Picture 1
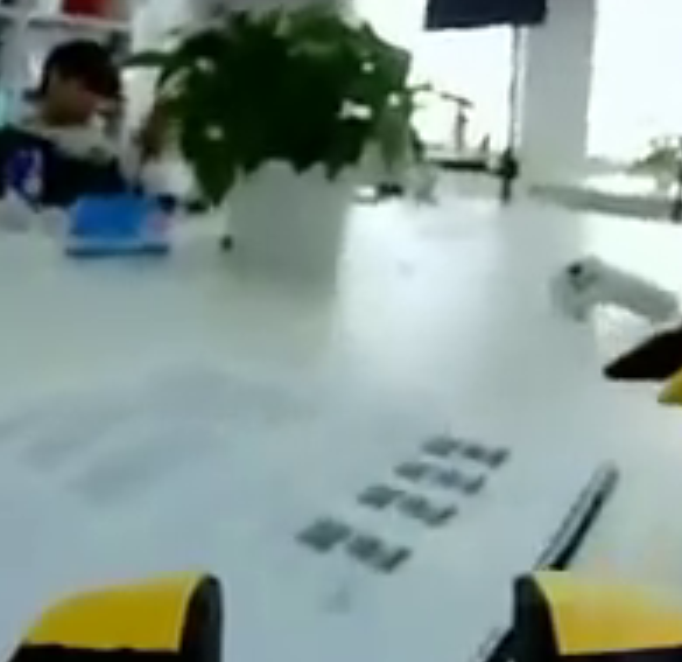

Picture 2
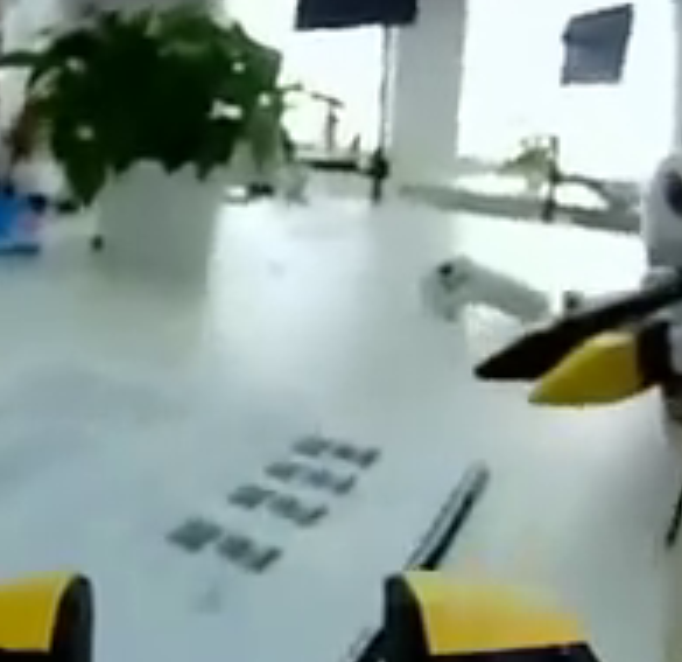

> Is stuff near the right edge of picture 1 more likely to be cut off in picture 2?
no
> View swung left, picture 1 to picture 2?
no
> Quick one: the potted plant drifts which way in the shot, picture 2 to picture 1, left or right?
right
